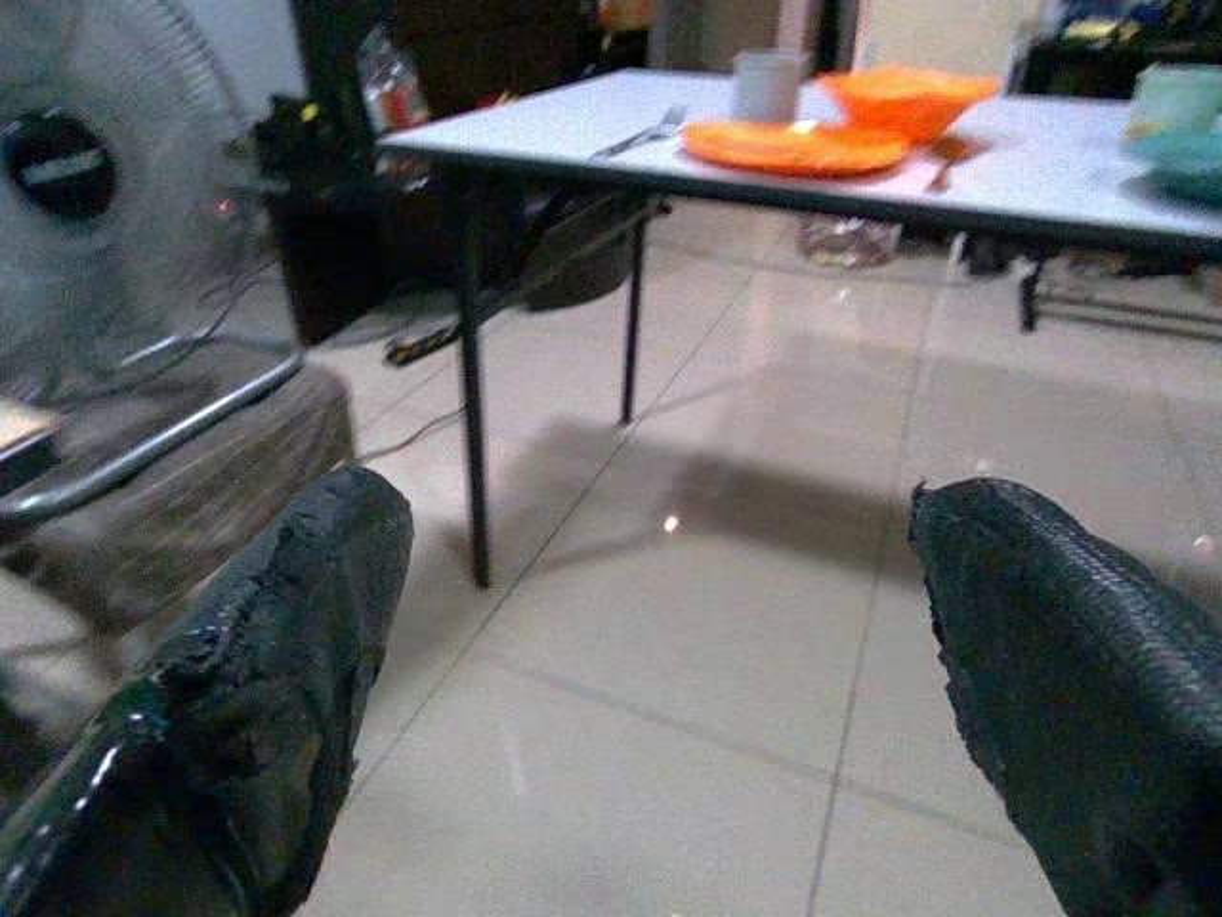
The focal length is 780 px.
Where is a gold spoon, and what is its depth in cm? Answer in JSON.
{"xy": [951, 148], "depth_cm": 80.1}
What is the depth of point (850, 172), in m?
0.705
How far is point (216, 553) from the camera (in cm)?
82.4
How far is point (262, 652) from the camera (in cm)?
6.5
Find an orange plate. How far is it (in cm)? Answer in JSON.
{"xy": [766, 148], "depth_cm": 73.8}
